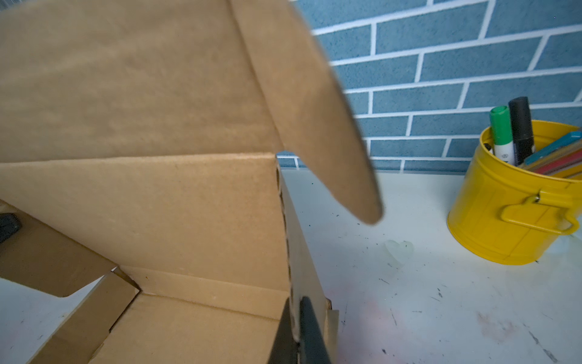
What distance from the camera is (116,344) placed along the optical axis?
0.245 metres

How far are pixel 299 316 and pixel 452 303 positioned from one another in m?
0.224

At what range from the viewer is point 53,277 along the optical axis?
204 millimetres

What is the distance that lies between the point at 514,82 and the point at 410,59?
0.136m

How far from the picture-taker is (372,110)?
353mm

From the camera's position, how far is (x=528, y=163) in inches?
7.85

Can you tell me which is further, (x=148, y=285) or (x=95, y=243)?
(x=148, y=285)

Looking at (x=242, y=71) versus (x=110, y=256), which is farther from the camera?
(x=110, y=256)

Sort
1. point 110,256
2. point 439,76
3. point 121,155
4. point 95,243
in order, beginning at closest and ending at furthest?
point 121,155
point 95,243
point 110,256
point 439,76

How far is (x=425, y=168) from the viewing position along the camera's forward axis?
0.391 meters

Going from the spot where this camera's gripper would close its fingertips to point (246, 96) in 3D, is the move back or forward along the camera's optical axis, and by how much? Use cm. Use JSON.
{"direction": "back", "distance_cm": 3.8}

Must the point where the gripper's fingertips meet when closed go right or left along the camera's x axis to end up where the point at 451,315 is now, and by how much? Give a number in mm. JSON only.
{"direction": "right", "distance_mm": 160}

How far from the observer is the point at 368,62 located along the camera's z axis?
310 millimetres

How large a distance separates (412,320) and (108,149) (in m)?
0.276

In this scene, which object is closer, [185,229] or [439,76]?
[185,229]

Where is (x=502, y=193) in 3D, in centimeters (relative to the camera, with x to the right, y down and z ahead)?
(19.6, 0.2, 19.5)

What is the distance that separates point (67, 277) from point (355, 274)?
0.316m

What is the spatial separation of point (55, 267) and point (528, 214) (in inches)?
17.87

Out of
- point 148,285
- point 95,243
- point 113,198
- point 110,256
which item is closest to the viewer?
point 113,198

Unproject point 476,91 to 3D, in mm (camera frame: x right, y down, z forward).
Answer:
(257, -133, 292)

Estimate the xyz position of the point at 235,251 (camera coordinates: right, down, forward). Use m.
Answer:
(-0.040, 0.038, 0.136)

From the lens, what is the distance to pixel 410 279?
0.795 feet

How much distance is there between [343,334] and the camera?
0.705 ft

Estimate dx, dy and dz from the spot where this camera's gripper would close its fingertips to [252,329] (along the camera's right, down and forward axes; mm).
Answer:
(-48, 95, 135)

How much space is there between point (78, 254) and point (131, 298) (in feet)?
0.308

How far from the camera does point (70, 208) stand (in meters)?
0.142

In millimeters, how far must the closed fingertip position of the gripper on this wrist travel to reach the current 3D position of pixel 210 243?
71
